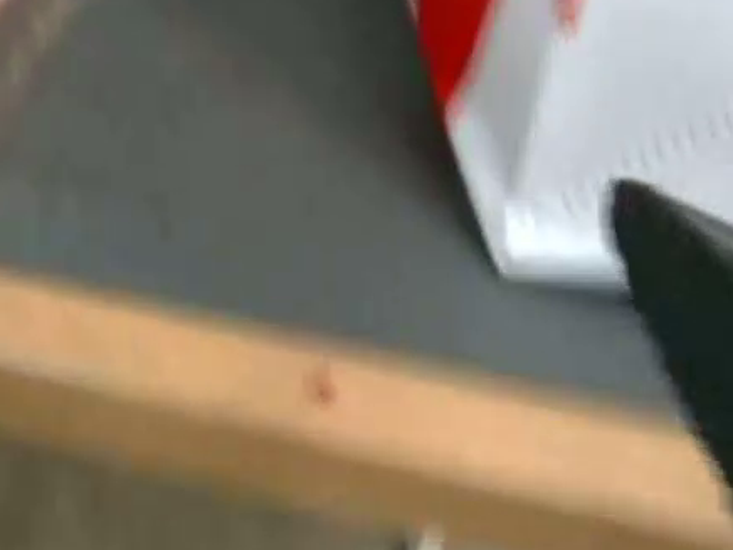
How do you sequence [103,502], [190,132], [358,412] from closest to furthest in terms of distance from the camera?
1. [358,412]
2. [190,132]
3. [103,502]

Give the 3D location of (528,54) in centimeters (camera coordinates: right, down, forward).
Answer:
(5.2, -5.5, 28.0)

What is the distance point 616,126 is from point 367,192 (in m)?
0.090

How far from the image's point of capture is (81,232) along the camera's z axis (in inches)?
10.76

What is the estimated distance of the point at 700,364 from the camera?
0.369 feet

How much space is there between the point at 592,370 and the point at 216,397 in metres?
0.128

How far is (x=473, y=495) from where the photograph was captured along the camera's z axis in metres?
0.264

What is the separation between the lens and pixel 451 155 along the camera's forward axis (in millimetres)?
354

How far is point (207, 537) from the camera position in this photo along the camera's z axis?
1166 millimetres

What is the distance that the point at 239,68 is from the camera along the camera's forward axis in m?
0.363

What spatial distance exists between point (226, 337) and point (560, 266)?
124mm

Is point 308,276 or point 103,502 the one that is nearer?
point 308,276

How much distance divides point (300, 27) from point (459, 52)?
120 millimetres

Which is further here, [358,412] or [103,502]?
[103,502]

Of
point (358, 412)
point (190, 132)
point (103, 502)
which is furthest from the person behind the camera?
point (103, 502)

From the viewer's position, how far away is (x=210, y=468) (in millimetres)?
260

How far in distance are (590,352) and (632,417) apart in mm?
21

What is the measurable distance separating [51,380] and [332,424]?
86mm

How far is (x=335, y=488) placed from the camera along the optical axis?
0.263 m

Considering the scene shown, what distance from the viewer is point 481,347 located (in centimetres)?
28.6

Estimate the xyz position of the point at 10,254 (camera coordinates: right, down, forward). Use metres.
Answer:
(-0.119, -0.005, 0.259)

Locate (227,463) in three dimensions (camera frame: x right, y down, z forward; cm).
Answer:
(-4.4, 4.5, 25.9)

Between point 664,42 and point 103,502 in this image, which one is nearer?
point 664,42
